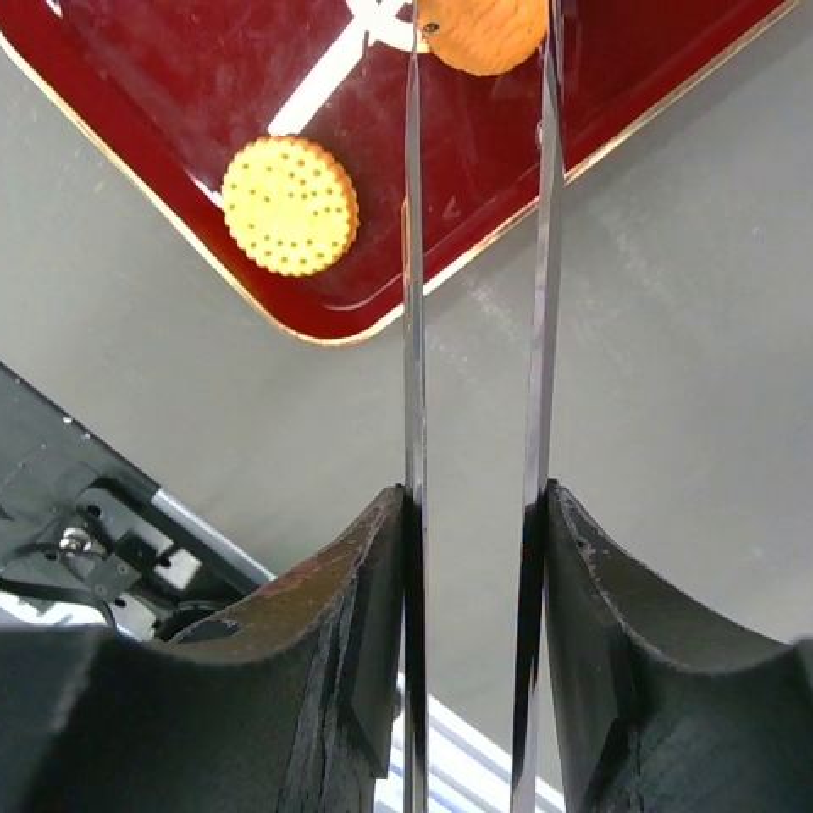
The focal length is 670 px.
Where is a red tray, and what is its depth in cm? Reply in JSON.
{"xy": [168, 83], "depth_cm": 22.6}
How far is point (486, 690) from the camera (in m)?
0.366
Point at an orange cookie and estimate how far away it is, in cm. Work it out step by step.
Pixel: (288, 195)
Opposite edges: (290, 138), (290, 275)
Size in the image = 275 − 138 = 137 px
Real size ≈ 4.7 cm
Depth = focal length × real size ÷ size in the image = 670 × 4.7 ÷ 137 = 23.0 cm
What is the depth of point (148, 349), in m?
0.278
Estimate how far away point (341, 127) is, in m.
0.230
